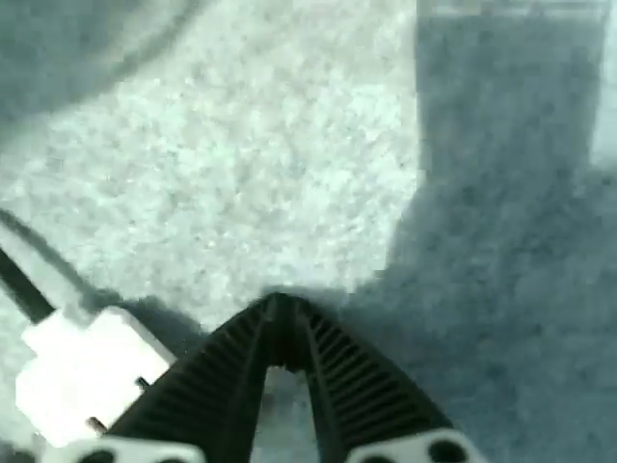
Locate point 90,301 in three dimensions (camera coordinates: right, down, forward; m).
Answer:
(-0.057, 0.017, 0.109)

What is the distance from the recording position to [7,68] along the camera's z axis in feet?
0.28

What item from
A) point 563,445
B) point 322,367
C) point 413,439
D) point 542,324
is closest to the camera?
point 413,439

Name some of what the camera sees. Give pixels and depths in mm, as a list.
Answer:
- grey carpet [290, 145]: 94 mm
- white plug [85, 379]: 107 mm

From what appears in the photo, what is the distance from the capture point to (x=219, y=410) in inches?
3.37

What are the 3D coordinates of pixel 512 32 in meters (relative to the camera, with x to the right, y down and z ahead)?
(0.039, -0.040, 0.088)

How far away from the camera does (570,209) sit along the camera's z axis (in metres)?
0.11

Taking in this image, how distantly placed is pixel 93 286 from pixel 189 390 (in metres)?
0.04

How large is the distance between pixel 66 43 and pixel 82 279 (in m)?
0.05

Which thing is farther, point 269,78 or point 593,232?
point 593,232

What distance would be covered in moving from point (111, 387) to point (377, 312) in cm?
6.9

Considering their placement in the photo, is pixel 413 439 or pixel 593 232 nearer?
pixel 413 439

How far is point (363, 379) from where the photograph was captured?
0.09m

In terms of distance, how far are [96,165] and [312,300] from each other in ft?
0.20

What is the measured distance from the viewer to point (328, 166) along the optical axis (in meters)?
0.10

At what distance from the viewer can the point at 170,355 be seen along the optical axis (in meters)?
0.11

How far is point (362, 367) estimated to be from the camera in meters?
0.10

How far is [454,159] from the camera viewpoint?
3.91 inches
